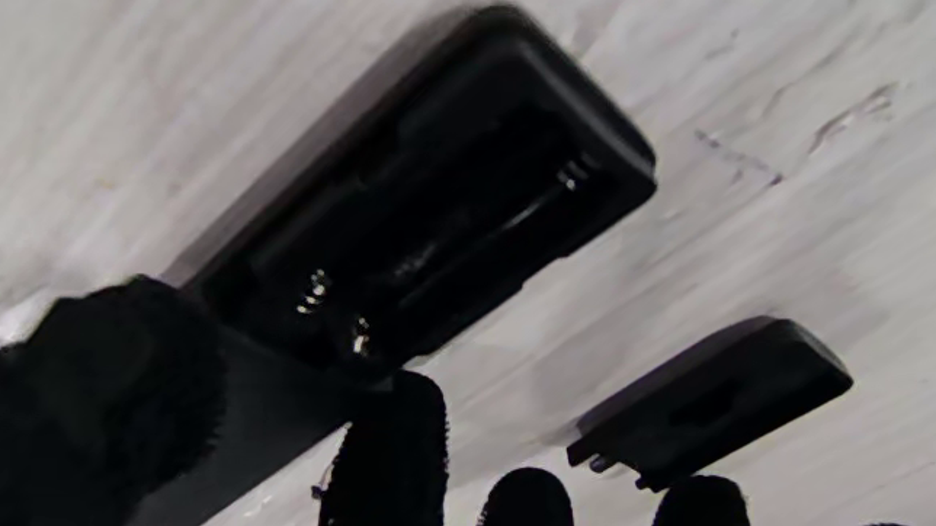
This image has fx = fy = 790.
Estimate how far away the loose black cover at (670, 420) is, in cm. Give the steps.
Actual size ≈ 6.0 cm
Edge pixels: (587, 465), (821, 341)
Apparent size = √((821 - 587)² + (465 - 341)²) = 265 px
Distance = focal length × actual size / apparent size = 790 × 6.0 / 265 = 17.9 cm
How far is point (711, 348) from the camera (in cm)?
16.6
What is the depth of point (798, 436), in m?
0.214
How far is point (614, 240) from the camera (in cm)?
13.1
